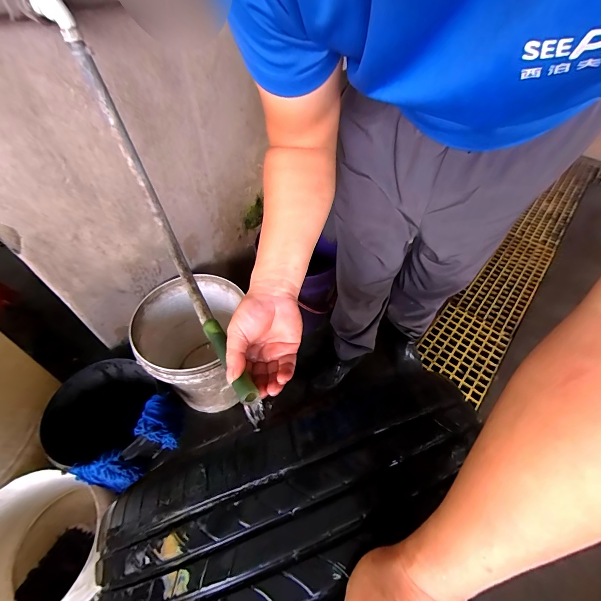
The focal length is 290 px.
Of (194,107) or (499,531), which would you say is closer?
(499,531)

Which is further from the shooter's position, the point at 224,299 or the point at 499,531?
the point at 224,299

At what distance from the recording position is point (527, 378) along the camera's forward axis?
0.20 m

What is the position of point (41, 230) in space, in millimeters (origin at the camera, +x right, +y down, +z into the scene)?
(-488, -132, 555)

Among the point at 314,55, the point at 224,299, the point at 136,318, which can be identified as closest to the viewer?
the point at 314,55

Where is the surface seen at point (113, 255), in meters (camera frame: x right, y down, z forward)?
(-0.436, -0.105, 0.686)

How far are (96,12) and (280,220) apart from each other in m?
0.44

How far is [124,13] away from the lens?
47.5 centimetres

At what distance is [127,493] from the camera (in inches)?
14.07

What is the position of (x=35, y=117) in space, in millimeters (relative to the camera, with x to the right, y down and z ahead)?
(-425, -293, 473)

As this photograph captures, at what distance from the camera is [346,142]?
48.3 centimetres

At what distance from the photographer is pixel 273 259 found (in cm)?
37.0

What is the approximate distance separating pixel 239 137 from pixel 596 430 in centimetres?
86.2

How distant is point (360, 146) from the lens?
0.48m

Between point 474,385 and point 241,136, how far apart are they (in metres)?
1.12

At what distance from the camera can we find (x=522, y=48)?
0.18m

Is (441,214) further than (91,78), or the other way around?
(441,214)

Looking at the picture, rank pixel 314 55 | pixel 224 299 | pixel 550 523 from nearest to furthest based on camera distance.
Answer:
pixel 550 523, pixel 314 55, pixel 224 299

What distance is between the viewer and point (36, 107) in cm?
47.0

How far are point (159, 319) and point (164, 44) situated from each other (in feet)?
2.14

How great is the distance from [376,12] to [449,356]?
116.2 cm

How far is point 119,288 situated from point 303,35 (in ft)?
2.35

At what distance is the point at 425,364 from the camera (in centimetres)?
110.1
